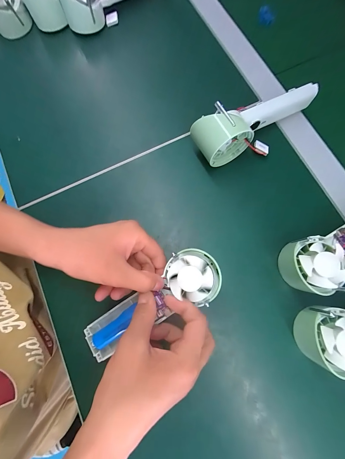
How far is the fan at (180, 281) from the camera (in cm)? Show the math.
Endpoints: (84, 335), (218, 266)
Physical span ≈ 16.8 cm
Apparent span = √((218 - 84)² + (335 - 266)²) = 151 px
Focal length ≈ 220 px
Distance from the camera = focal length · physical span / apparent span = 220 · 16.8 / 151 = 24.5 cm
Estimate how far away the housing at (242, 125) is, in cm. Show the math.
Endpoints: (207, 162), (317, 83)
Physical span ≈ 17.5 cm
Apparent span = √((317 - 207)² + (162 - 83)²) = 135 px
Distance from the camera = focal length · physical span / apparent span = 220 · 17.5 / 135 = 28.5 cm
